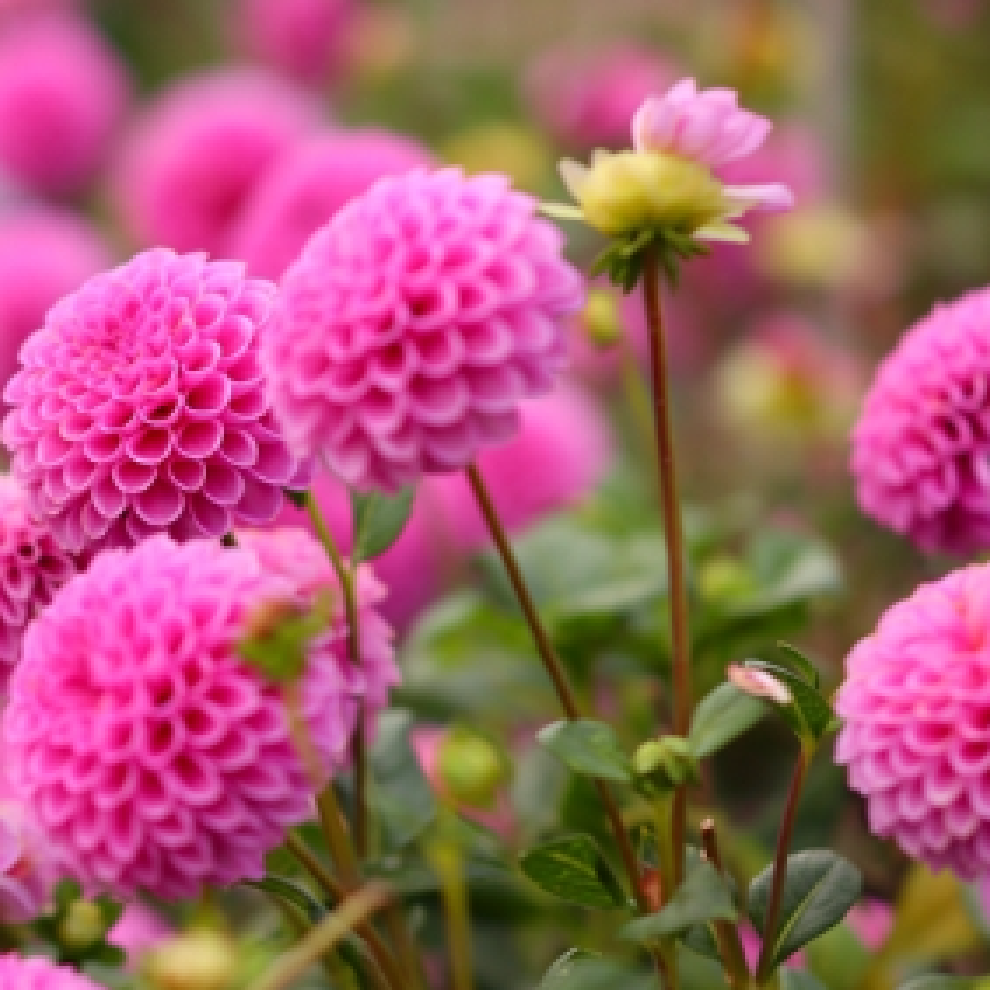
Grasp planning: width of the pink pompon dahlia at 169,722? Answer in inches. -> 2.4
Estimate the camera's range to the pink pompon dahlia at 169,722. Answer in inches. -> 25.7
